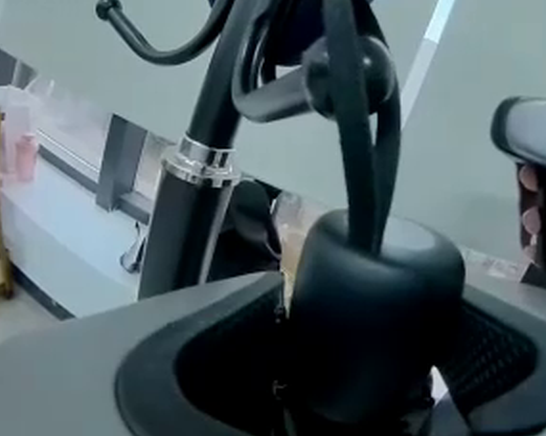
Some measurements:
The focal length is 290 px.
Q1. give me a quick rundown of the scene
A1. Tilted indoor view of a dark pole stand with curved hooks and a shiny metal collar, with a black strap hanging in front of it. A smooth rounded black object is at the lower middle, with the gripper's dark-edged jaws on either side. Behind are pale panels and a white ledge with a pink bottle, and some fingers show at the right edge.

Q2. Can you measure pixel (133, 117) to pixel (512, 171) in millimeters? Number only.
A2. 1165

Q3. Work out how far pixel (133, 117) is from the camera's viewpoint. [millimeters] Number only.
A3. 861

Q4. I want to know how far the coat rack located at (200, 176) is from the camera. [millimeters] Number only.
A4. 187

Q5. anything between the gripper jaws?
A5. A smooth, rounded black object; can't tell if it's firmly gripped

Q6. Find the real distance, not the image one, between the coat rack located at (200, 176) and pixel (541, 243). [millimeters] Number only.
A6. 205

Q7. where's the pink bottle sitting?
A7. It's on the white counter or ledge at the left.

